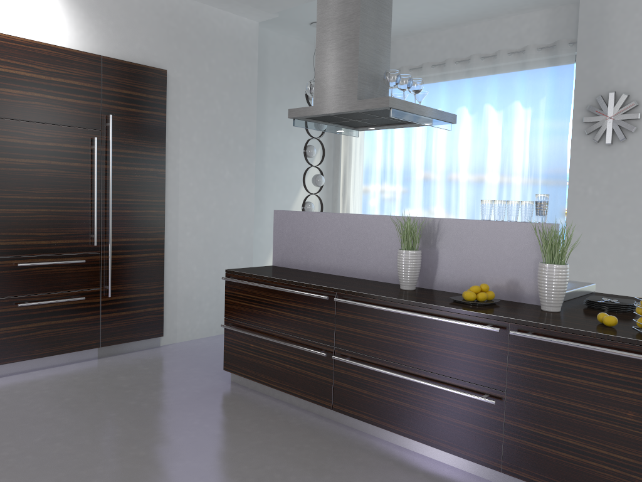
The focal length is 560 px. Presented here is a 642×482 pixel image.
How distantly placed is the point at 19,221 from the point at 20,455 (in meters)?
1.87

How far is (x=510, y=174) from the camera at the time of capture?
20.3 feet

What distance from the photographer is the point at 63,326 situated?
174 inches

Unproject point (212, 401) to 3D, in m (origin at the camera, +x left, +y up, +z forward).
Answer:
(0.74, -1.09, 3.79)

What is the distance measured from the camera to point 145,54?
4.84m

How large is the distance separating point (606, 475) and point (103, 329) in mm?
3821

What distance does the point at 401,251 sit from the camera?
3.40 meters

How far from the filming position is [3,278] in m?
4.07

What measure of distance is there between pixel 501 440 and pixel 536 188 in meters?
3.91

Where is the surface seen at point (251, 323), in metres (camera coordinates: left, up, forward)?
(0.50, -0.59, 3.95)

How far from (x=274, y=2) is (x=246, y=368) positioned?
3.32 metres

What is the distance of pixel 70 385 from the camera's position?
4017mm

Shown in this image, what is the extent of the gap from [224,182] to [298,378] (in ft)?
8.40

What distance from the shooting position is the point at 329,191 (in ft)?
26.3

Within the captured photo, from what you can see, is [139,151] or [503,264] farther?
[139,151]

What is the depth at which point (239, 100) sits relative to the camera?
5.62 m

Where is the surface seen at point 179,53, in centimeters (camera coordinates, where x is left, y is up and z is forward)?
(129, 171, 508)

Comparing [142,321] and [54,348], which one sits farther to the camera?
[142,321]

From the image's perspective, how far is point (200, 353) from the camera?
4960 mm

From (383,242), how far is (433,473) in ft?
4.84

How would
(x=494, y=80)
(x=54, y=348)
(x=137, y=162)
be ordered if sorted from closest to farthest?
(x=54, y=348) → (x=137, y=162) → (x=494, y=80)

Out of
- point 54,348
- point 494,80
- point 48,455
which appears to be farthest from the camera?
point 494,80

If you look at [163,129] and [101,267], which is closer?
[101,267]
